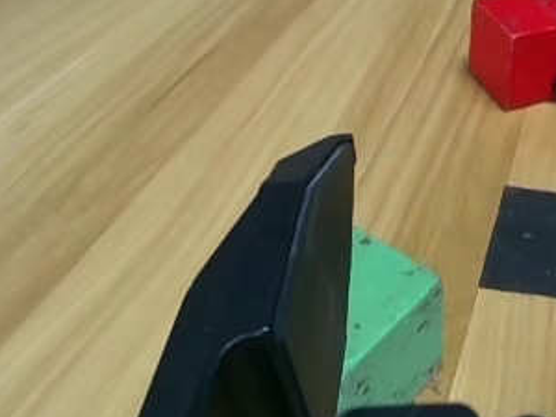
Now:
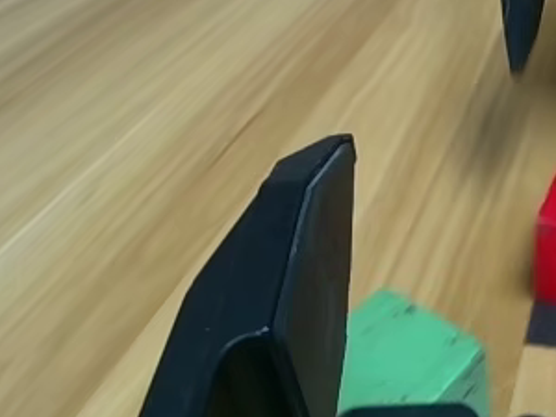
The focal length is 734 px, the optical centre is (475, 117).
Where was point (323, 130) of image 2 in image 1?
[275, 75]
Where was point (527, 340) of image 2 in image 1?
[482, 283]
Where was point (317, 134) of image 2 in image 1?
[271, 76]
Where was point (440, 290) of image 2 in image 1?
[394, 232]
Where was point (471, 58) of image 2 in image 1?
[432, 11]
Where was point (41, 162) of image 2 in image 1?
out of view
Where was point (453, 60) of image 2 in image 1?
[413, 11]
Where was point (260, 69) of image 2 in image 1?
[212, 10]
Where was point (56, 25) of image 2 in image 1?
out of view
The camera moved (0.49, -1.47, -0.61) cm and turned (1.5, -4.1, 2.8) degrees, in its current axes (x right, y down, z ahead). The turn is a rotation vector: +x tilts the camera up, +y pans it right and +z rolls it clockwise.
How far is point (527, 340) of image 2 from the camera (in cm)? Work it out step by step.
In image 1: (482, 283)
Lens distortion: small
With the camera's turn undone = (482, 283) rotated by (-1.5, 4.1, -2.8) degrees = (544, 302)
Disparity in y = 302 - 340 = -38 px
Pixels from centre = 302 - 117 = 185 px
Depth = (focal length × move down - pixels from centre × move ahead) / disparity = (734 × (-1.47) - 185 × (-0.61)) / (-38) = (-1078.98 - (-112.85)) / (-38) = -966.13 / (-38) = 25.4 cm
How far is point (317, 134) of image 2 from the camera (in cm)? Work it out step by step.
In image 1: (271, 76)
Lens distortion: small
With the camera's turn undone = (271, 76) rotated by (-1.5, 4.1, -2.8) degrees = (325, 104)
Disparity in y = 104 - 134 = -30 px
Pixels from centre = 104 - 117 = -13 px
Depth = (focal length × move down - pixels from centre × move ahead) / disparity = (734 × (-1.47) - (-13) × (-0.61)) / (-30) = (-1078.98 - 7.93) / (-30) = -1086.91 / (-30) = 36.2 cm
